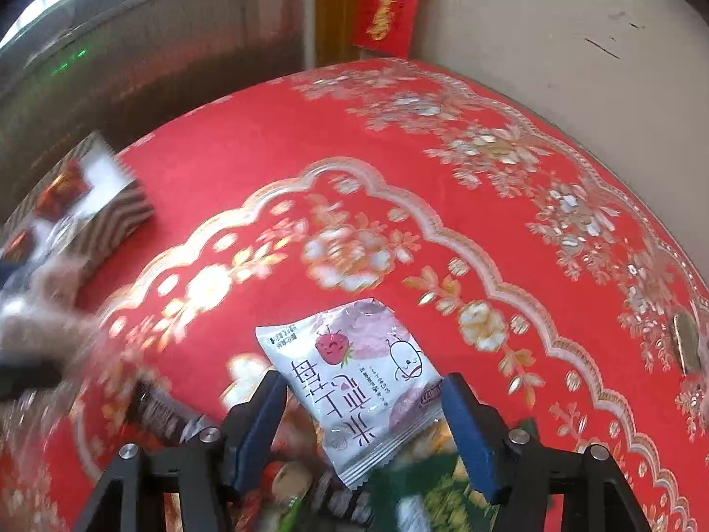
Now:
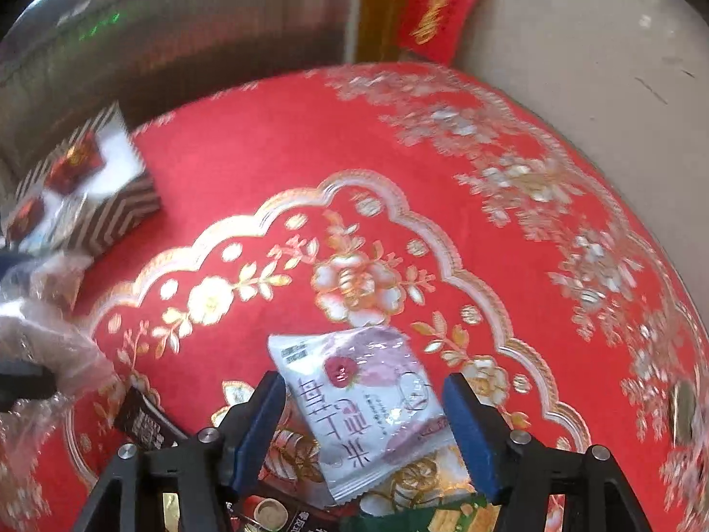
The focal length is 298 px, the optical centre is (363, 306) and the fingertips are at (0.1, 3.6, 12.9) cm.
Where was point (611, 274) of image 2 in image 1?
[589, 221]
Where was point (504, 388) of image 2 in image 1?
[503, 329]
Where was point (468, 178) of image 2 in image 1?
[437, 151]
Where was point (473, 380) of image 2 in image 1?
[471, 325]
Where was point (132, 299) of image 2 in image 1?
[134, 299]
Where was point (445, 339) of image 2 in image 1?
[438, 289]
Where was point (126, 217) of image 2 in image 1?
[119, 227]
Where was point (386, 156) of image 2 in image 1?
[358, 142]
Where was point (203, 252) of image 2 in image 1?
[197, 246]
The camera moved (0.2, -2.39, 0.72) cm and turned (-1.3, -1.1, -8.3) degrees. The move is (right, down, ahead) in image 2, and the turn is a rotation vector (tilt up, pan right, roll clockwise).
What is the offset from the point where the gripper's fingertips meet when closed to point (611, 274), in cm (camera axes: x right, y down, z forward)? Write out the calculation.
In image 1: (589, 221)
Lens distortion: too large to triangulate
Estimated depth ≈ 19.5 cm
Right of the camera ≈ 22.2 cm
Down from the camera ≈ -2.8 cm
Offset = (right, down, depth) - fingertips = (22.2, -2.8, 19.5) - (0.1, 3.6, 12.9) = (22.1, -6.4, 6.6) cm
Between the fingers? no
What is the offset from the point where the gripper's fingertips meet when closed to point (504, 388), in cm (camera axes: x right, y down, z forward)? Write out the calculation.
In image 1: (503, 329)
Lens distortion: too large to triangulate
Estimated depth ≈ 14.6 cm
Right of the camera ≈ 7.8 cm
Down from the camera ≈ 4.5 cm
Offset = (right, down, depth) - fingertips = (7.8, 4.5, 14.6) - (0.1, 3.6, 12.9) = (7.7, 0.9, 1.7) cm
Between the fingers? no
